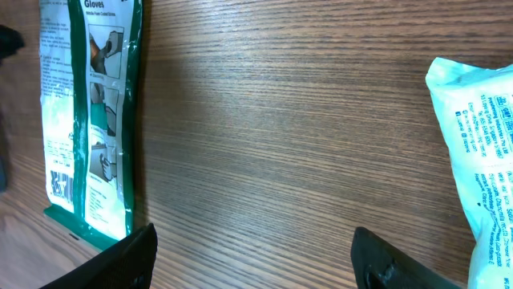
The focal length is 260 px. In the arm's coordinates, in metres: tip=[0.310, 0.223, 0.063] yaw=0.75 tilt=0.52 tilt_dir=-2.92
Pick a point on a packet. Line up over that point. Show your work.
Packet: pixel (90, 45)
Going straight down, the gripper lands at: (308, 181)
Error right in the picture ≈ -0.189 m
Error up in the picture ≈ 0.094 m
Picture right, in the arm's axes = (cos(yaw), sin(yaw)) = (cos(0.75), sin(0.75)) = (0.732, 0.682)
Picture up, in the arm's axes = (-sin(yaw), cos(yaw)) = (-0.682, 0.732)
Move = error right × picture right + error up × picture up = -0.189 × (0.732, 0.682) + 0.094 × (-0.682, 0.732) = (-0.202, -0.060) m
Target = tip + move = (0.310, 0.223) + (-0.202, -0.060) = (0.108, 0.163) m
Length of the move = √((-0.202)² + (-0.060)²) = 0.211 m
Lined up before the move (within 0.02 m)? 0.211 ≥ 0.02, so no
